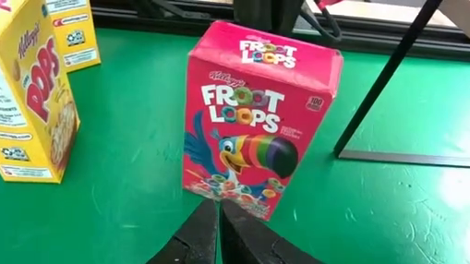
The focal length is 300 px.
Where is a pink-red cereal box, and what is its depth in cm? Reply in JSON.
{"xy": [263, 78], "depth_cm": 14.0}
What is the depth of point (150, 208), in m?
0.228
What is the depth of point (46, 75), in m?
0.201
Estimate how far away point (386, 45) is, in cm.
39.7
